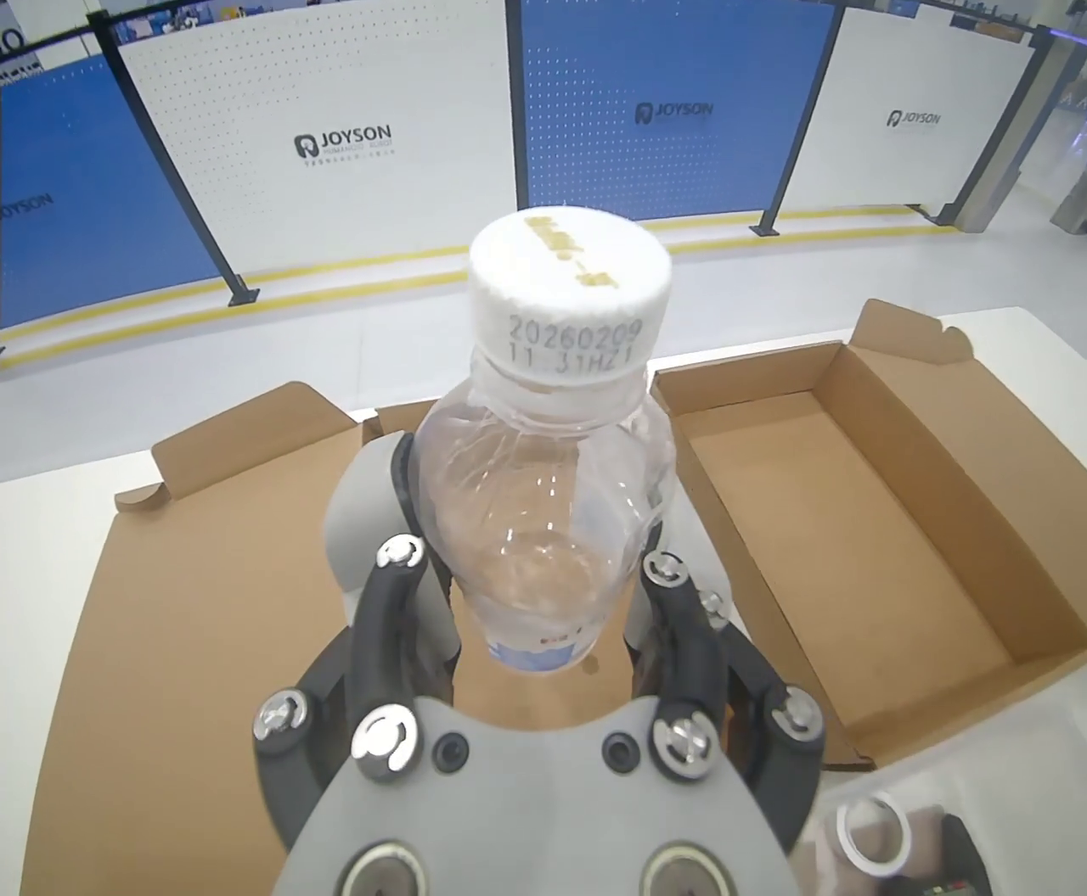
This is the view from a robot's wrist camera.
Prompt: Check whether the white cap at pixel <567, 288> measures more than 1.8 cm from side to side.
Response: Yes

Prompt: What's the distance to the white cap at pixel <567, 288> from the camera position?
Response: 6.6 cm

